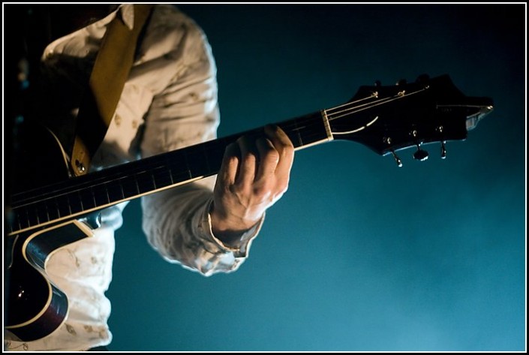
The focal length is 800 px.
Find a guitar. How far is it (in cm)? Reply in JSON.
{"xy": [185, 165], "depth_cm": 109.3}
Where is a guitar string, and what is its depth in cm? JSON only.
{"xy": [287, 124], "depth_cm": 109.4}
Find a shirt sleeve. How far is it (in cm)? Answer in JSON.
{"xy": [183, 130], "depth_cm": 120.4}
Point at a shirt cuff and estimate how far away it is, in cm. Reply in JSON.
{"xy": [238, 242], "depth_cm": 109.4}
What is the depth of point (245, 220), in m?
1.079
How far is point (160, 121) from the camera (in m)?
1.215
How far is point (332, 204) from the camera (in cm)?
177.2
